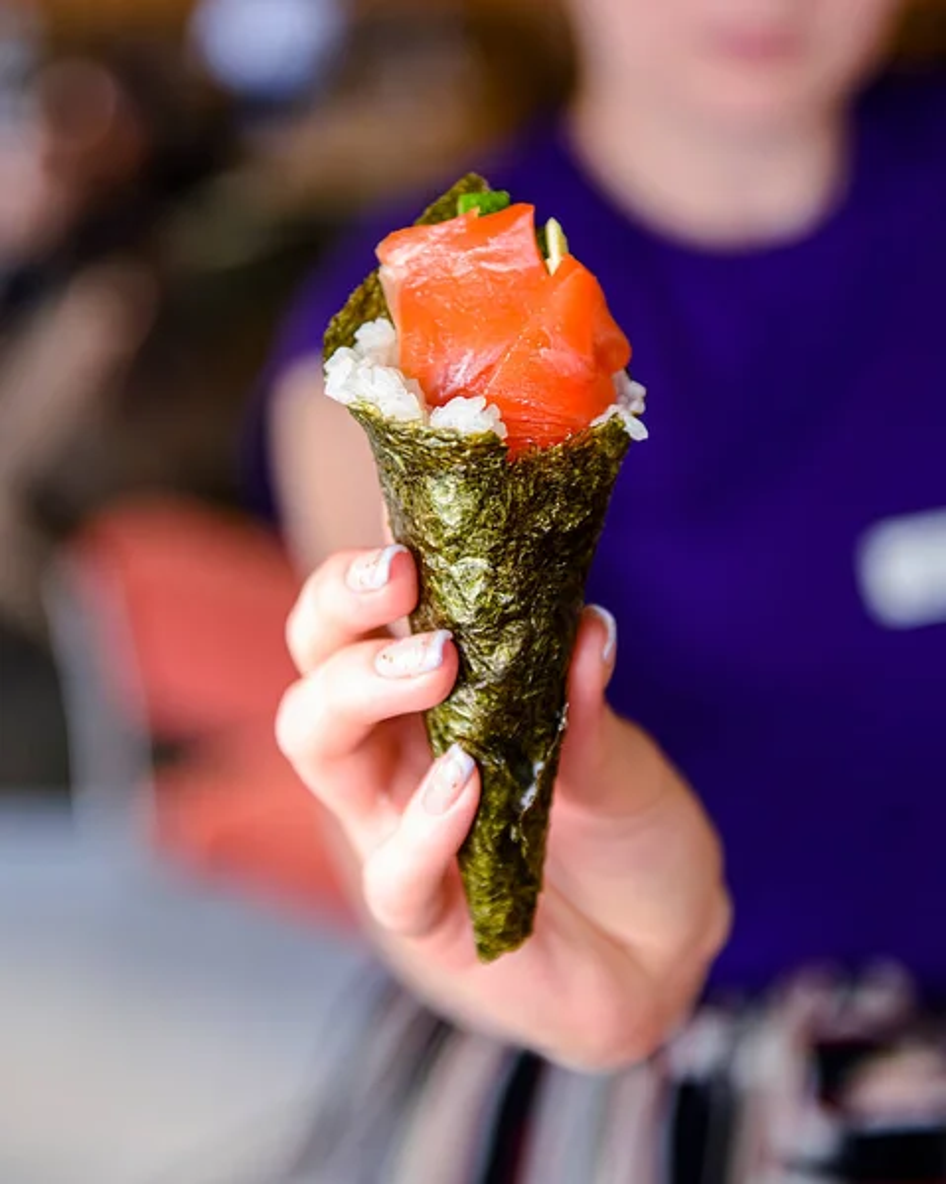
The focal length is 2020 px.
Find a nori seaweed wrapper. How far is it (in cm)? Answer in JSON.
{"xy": [498, 608], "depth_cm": 39.5}
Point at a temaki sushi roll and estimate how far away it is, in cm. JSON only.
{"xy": [492, 490], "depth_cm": 38.5}
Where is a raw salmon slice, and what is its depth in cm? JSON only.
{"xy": [502, 324], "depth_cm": 38.5}
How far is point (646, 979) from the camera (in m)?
0.457
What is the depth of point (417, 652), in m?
0.391
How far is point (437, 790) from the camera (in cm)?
39.7
